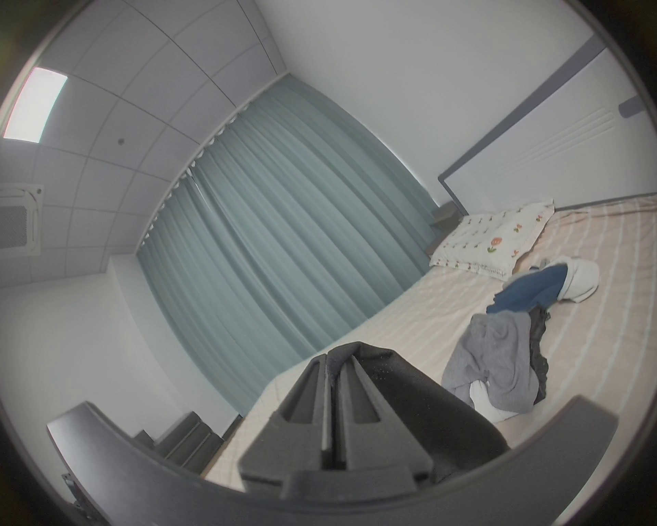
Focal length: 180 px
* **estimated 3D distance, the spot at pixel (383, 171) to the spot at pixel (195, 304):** 2.40 meters.
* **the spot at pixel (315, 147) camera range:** 1.45 meters.
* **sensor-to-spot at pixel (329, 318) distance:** 1.52 meters.
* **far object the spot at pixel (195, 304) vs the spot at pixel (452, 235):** The spot at pixel (195, 304).
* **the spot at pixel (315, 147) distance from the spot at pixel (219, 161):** 1.08 meters.
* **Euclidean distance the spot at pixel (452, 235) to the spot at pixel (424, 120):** 0.73 meters.
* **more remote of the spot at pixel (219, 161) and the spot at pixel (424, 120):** The spot at pixel (219, 161).
